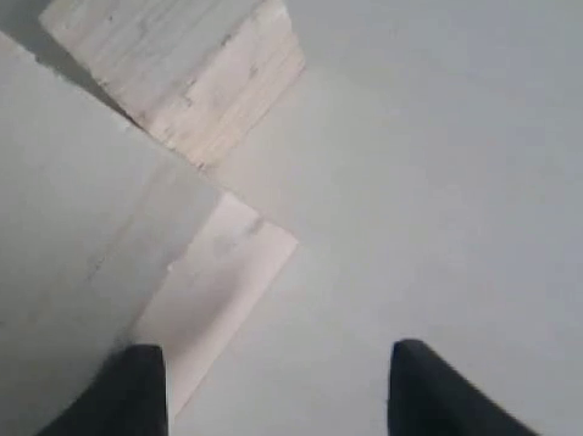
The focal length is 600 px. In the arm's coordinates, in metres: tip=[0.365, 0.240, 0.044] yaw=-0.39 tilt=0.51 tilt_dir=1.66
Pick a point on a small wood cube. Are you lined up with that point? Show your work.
Small wood cube: pixel (183, 35)
Going straight down, the gripper lands at: (327, 346)
Error right in the image ≈ -0.031 m
Error up in the image ≈ 0.084 m
Image right, in the arm's axes = (cos(yaw), sin(yaw)) = (cos(-0.39), sin(-0.39)) = (0.925, -0.380)
Image up, in the arm's axes = (-sin(yaw), cos(yaw)) = (0.380, 0.925)
Move = error right × image right + error up × image up = -0.031 × (0.925, -0.380) + 0.084 × (0.380, 0.925) = (0.003, 0.089) m
Goal = tip + move = (0.365, 0.240) + (0.003, 0.089) = (0.368, 0.329) m
Distance to move = √(0.003² + 0.089²) = 0.089 m
Lined up (within 0.02 m)? 0.089 ≥ 0.02, so no
